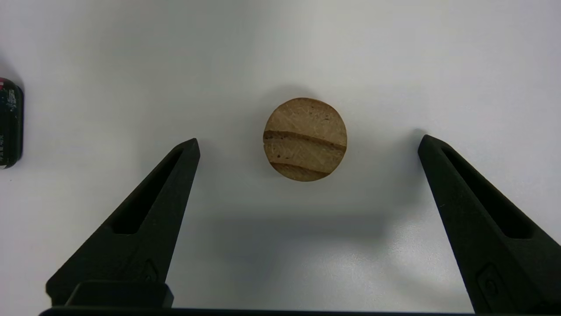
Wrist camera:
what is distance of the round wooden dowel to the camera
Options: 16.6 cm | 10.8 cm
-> 10.8 cm
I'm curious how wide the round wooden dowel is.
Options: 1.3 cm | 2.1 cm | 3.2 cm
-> 3.2 cm
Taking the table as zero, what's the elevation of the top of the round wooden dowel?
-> 2.3 cm.
